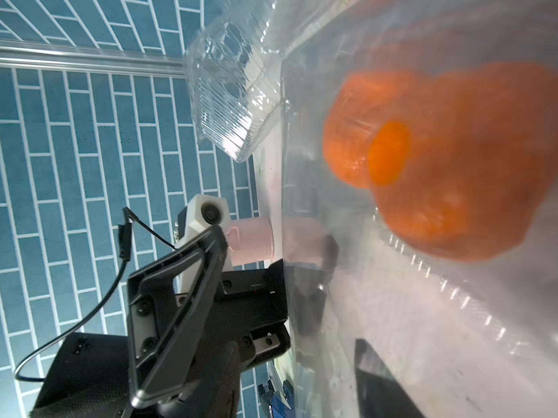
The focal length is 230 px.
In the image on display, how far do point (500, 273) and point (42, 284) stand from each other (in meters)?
0.747

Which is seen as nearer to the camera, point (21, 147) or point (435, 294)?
point (435, 294)

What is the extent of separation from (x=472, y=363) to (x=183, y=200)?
0.601m

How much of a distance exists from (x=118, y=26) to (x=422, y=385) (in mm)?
662

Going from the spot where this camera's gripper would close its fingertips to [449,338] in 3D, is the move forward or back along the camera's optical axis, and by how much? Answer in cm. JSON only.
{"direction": "forward", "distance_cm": 3.2}

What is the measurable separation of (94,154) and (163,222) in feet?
0.648

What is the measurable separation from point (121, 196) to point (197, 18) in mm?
386

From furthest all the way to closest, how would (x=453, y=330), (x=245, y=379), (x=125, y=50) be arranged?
(x=245, y=379) → (x=125, y=50) → (x=453, y=330)

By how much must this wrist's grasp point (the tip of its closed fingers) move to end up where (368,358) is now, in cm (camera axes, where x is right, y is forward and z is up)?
(7.1, 9.9, -6.5)

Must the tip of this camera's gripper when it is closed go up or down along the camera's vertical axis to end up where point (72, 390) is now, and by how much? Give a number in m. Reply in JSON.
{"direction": "down", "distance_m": 0.061}

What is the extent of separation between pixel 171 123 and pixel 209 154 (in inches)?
4.26

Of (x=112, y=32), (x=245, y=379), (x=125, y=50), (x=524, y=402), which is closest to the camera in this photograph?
(x=524, y=402)

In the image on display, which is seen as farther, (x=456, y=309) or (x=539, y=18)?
(x=456, y=309)

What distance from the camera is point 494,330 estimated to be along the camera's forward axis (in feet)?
0.342

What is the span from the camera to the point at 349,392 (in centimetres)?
21.1

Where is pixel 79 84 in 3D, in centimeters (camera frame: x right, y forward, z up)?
(-43.1, 53.7, 25.1)

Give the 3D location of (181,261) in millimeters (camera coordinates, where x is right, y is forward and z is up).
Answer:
(-58, 143, -30)

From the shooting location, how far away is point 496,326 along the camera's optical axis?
0.104 metres

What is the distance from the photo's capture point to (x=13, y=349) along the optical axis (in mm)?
510

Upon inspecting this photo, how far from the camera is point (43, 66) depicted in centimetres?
51.5

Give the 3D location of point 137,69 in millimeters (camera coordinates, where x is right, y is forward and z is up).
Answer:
(-317, 552, 293)

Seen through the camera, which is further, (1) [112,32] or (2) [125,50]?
(2) [125,50]

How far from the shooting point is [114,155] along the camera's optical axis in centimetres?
55.8

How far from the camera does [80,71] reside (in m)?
0.535

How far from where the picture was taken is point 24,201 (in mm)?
512

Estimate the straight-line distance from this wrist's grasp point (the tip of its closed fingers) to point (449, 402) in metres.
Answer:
0.113

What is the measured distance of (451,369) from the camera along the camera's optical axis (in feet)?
0.414
